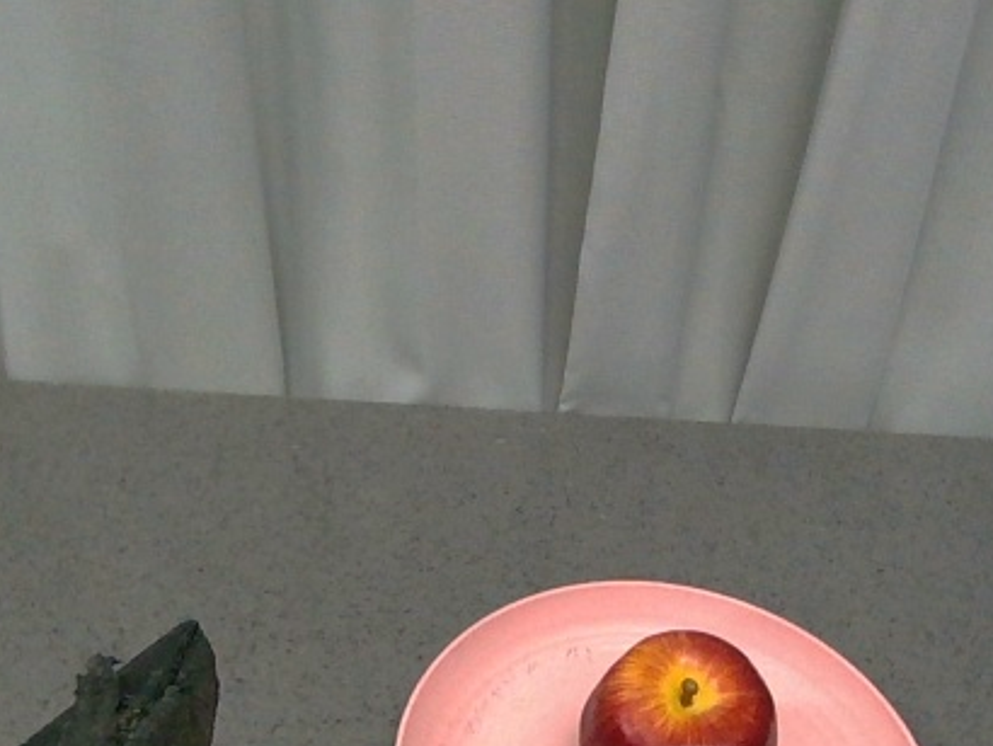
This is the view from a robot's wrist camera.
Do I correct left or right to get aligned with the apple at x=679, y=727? My answer: right.
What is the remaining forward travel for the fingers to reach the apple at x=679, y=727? About 19.3 cm along the axis.
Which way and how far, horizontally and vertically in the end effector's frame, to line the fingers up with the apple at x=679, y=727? It's 5.3 cm right and 20.0 cm down in the gripper's frame.
